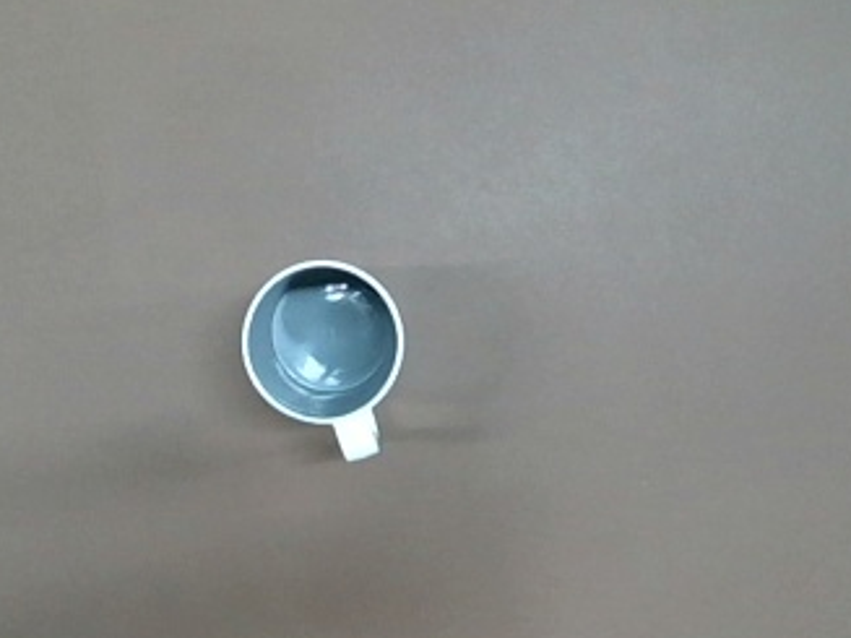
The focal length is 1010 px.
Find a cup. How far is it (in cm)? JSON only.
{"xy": [321, 329], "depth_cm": 59.6}
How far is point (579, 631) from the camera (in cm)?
63.1
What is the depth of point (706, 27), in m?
0.572
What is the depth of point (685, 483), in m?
0.616
